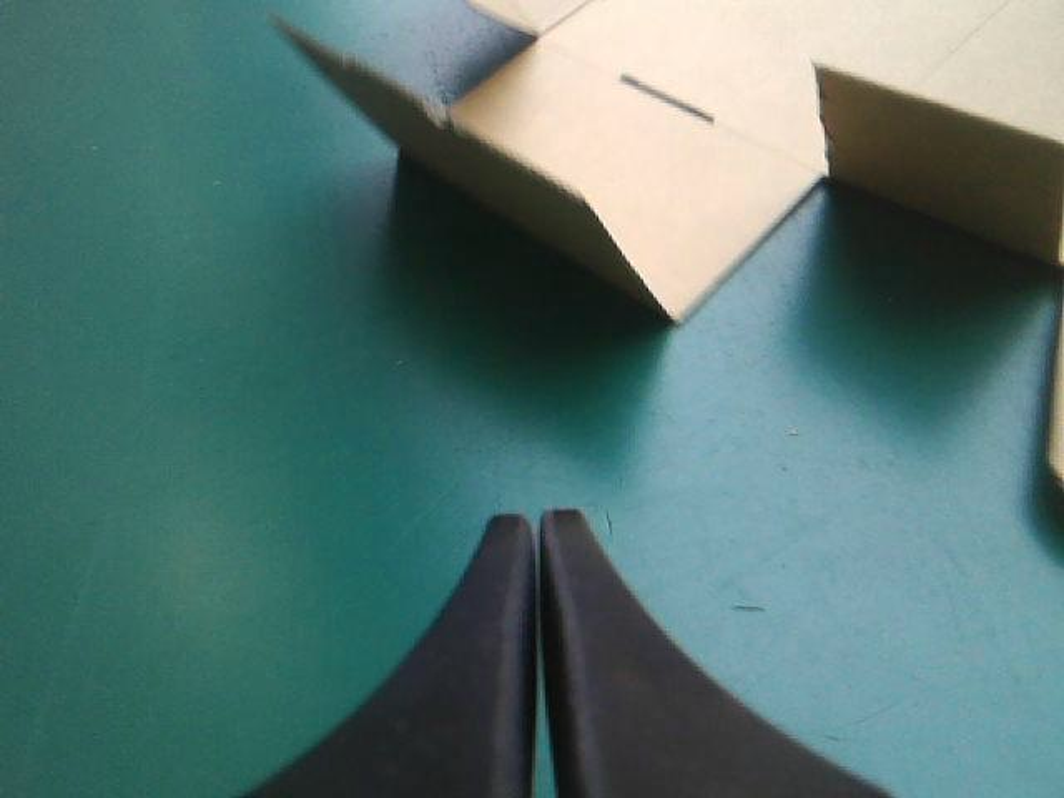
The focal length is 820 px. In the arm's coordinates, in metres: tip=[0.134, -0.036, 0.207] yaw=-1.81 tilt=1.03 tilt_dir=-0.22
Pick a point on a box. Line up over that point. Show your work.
Box: pixel (665, 150)
Spot straight below the gripper: (557, 785)
Error right in the image: about 0.065 m
Error up in the image: about 0.267 m
Image right, in the arm's axes = (cos(yaw), sin(yaw)) = (cos(-1.81), sin(-1.81)) = (-0.237, -0.972)
Image up, in the arm's axes = (-sin(yaw), cos(yaw)) = (0.972, -0.237)
Move = error right * image right + error up * image up = 0.065 * (-0.237, -0.972) + 0.267 * (0.972, -0.237) = (0.244, -0.126) m
Goal = tip + move = (0.134, -0.036) + (0.244, -0.126) = (0.378, -0.162) m
Length of the move = sqrt(0.244^2 + (-0.126)^2) = 0.275 m
Lined up before moving (within 0.02 m)? 0.275 >= 0.02, so no
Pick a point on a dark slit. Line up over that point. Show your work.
Dark slit: pixel (665, 95)
Spot straight below the gripper: (557, 785)
Error right in the image: about 0.070 m
Error up in the image: about 0.308 m
Image right, in the arm's axes = (cos(yaw), sin(yaw)) = (cos(-1.81), sin(-1.81)) = (-0.237, -0.972)
Image up, in the arm's axes = (-sin(yaw), cos(yaw)) = (0.972, -0.237)
Move = error right * image right + error up * image up = 0.070 * (-0.237, -0.972) + 0.308 * (0.972, -0.237) = (0.283, -0.141) m
Goal = tip + move = (0.134, -0.036) + (0.283, -0.141) = (0.417, -0.177) m
Length of the move = sqrt(0.283^2 + (-0.141)^2) = 0.316 m
Lined up before moving (within 0.02 m)? 0.316 >= 0.02, so no
